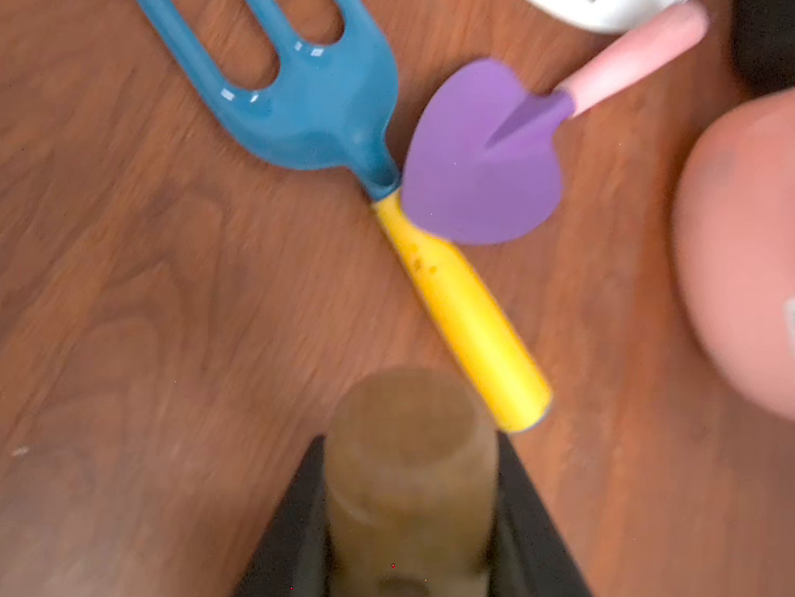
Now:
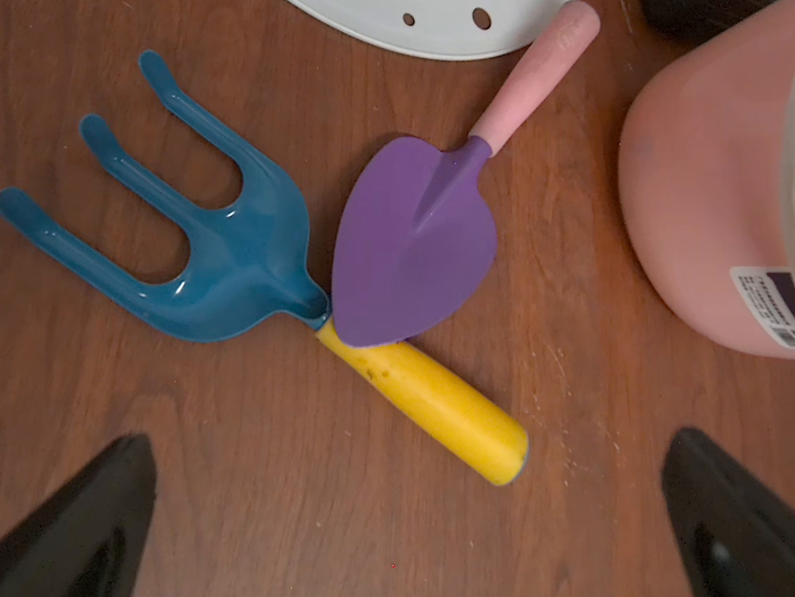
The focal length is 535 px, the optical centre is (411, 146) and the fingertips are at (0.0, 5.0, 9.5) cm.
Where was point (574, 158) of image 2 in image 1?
[640, 157]
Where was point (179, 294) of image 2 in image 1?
[258, 105]
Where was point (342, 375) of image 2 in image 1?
[384, 261]
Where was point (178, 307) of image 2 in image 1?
[253, 117]
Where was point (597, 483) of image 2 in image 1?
[591, 480]
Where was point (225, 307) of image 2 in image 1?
[297, 138]
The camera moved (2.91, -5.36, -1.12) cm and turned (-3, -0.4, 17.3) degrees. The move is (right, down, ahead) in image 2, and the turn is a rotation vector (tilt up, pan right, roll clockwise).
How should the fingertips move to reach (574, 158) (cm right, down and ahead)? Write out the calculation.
In image 1: (640, 157)
Lens distortion: small
Without the rotation = (640, 157) rotated by (3, 0.4, -17.3) degrees = (634, 60)
Disparity in y = 60 − 158 = -98 px
Pixels from centre = 60 − 146 = -86 px
Depth = (focal length × move down − pixels from centre × move ahead) / disparity = (535 × (-5.36) − (-86) × (-1.12)) / (-98) = (-2867.6 − 96.32) / (-98) = -2963.92 / (-98) = 30.2 cm
Right of the camera = (x − centre x) × depth / focal length = (574 − 411) × 30.2 / 535 = 9.2 cm
Down from the camera = (y − centre y) × depth / focal length = (158 − 146) × 30.2 / 535 = 0.7 cm
From the fingertips = (right, down, depth) − fingertips = (9.2, 0.7, 30.2) − (0.0, 5.0, 9.5) = (9.2, -4.3, 20.7) cm
Would the fingertips close on that exact spot? no
